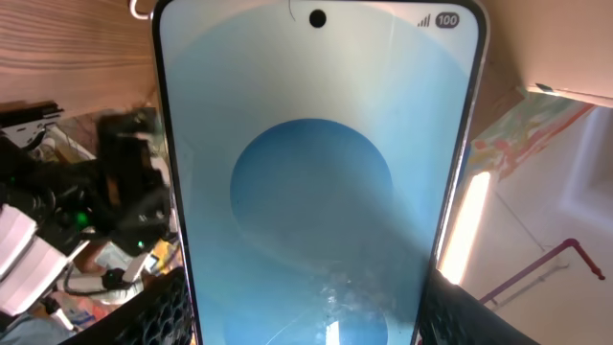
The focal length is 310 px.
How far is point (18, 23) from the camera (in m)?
0.367
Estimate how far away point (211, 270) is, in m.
0.084
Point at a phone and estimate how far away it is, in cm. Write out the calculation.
Position in the image: (318, 89)
Edge pixels: (172, 172), (456, 172)
Size in pixels = 456 - 172 = 284 px
True size ≈ 6.9 cm
Depth = focal length × true size / size in pixels = 310 × 6.9 / 284 = 7.5 cm
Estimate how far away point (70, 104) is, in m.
0.604
